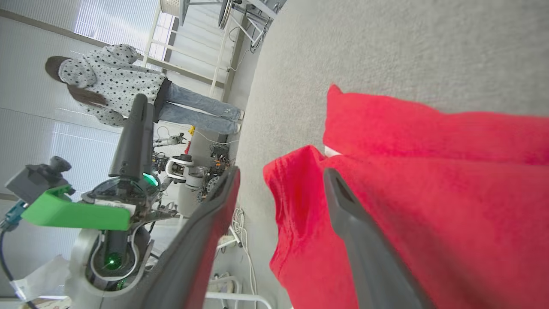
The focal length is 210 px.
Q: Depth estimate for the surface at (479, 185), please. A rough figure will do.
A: ~9 cm
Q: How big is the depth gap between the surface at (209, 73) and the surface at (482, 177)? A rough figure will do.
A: ~318 cm
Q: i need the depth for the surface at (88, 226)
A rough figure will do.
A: ~18 cm
